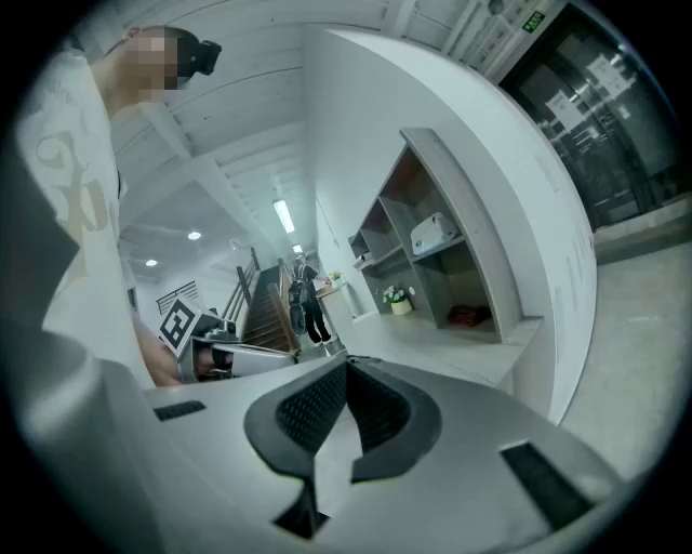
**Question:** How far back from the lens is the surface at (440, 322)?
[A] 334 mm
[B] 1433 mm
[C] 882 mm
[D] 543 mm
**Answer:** D

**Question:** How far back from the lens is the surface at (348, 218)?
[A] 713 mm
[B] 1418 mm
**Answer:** B

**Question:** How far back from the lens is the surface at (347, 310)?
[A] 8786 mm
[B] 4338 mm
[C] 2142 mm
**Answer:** C

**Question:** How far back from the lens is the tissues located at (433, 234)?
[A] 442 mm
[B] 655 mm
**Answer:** A

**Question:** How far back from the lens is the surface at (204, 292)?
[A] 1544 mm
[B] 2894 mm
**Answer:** B

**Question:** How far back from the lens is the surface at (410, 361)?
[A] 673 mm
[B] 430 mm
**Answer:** B

